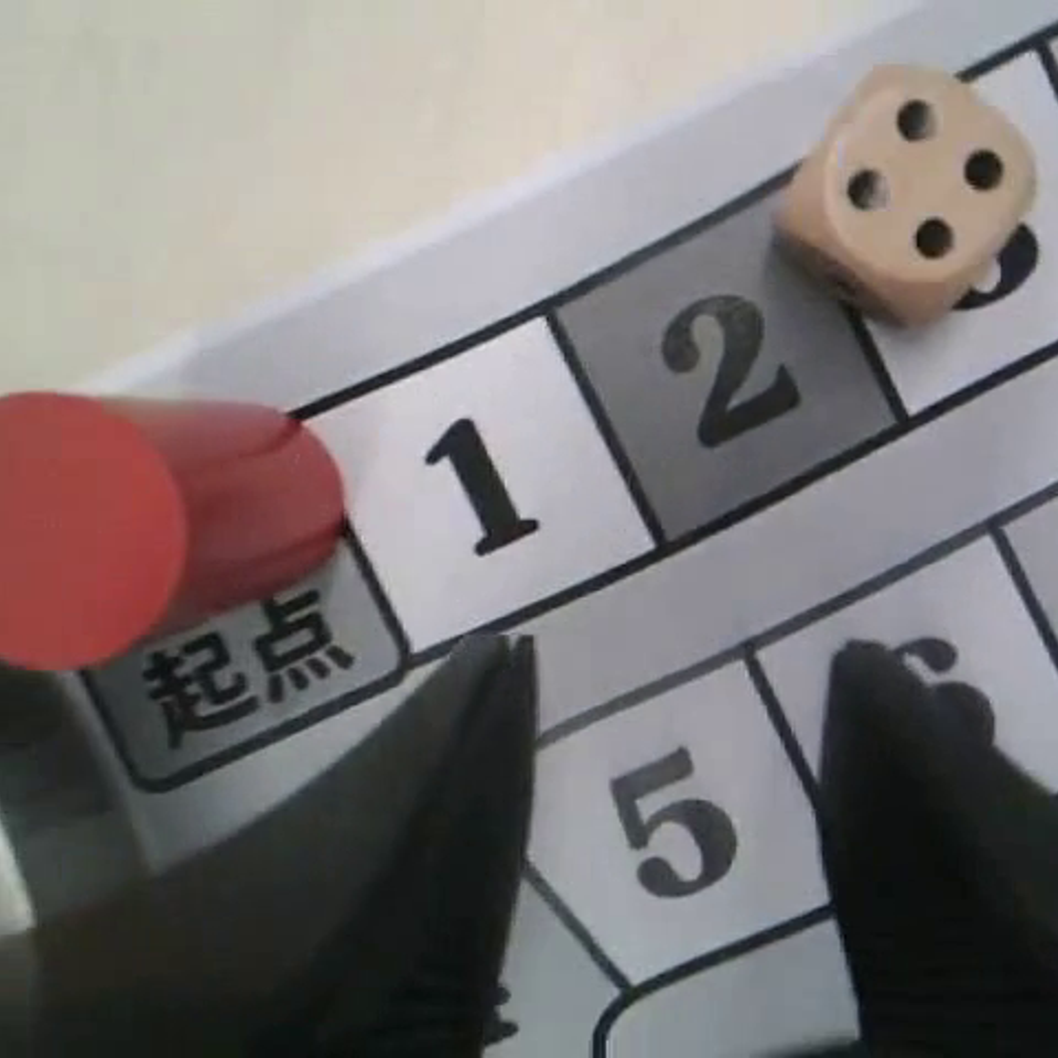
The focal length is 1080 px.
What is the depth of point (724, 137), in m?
0.178
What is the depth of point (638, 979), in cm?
18.5
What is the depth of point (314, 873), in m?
0.069
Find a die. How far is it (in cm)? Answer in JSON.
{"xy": [911, 190], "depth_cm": 14.9}
